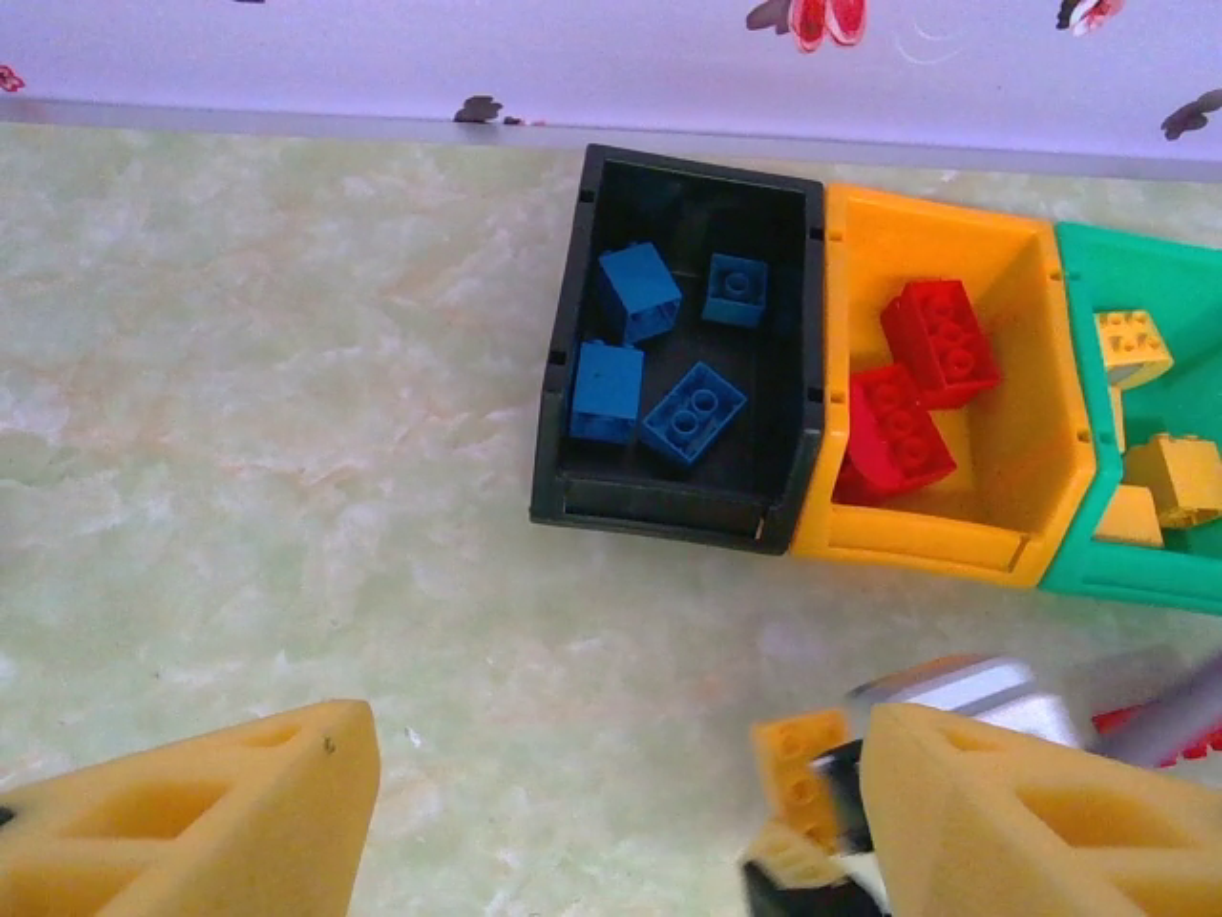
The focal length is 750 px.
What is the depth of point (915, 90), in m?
0.483
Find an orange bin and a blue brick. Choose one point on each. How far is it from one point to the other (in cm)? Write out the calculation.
Orange bin: at (1016, 438), depth ~ 36.9 cm
Blue brick: at (697, 409), depth ~ 37.6 cm
Difference in the image plane ~ 15.8 cm
Depth difference = 37.6 - 36.9 = 0.7 cm
Straight-line distance = sqrt(difference in the image plane**2 + depth difference**2) = sqrt(15.8**2 + 0.7**2) = 15.8 cm
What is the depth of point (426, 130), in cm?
47.9
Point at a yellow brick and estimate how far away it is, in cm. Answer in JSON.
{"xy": [1135, 352], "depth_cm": 39.7}
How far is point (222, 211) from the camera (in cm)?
42.5
